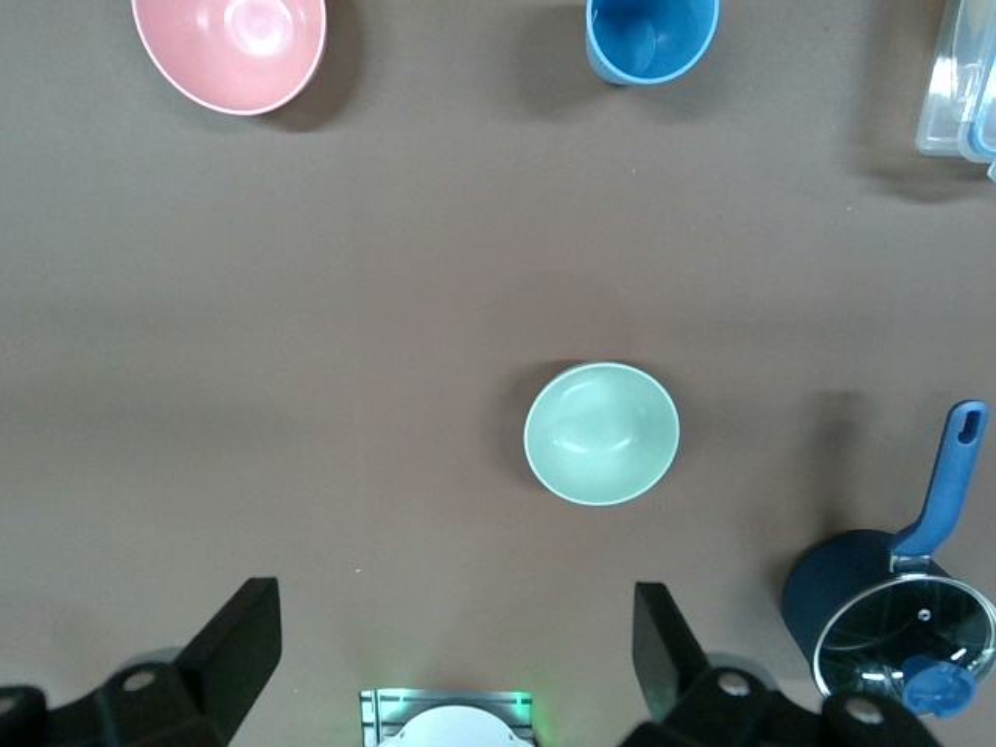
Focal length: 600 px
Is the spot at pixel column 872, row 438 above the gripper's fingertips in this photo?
yes
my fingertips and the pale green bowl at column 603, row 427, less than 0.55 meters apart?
yes
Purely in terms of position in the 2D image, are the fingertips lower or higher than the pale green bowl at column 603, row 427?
lower
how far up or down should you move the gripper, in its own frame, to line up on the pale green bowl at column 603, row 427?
down 0.035 meters
